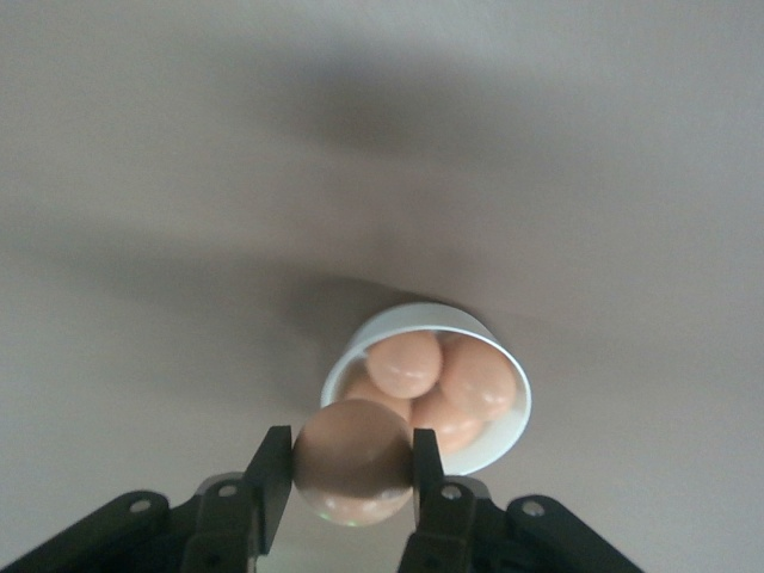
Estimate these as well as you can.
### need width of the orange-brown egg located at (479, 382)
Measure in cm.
4.3 centimetres.

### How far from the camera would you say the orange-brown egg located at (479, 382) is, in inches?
9.9 inches.

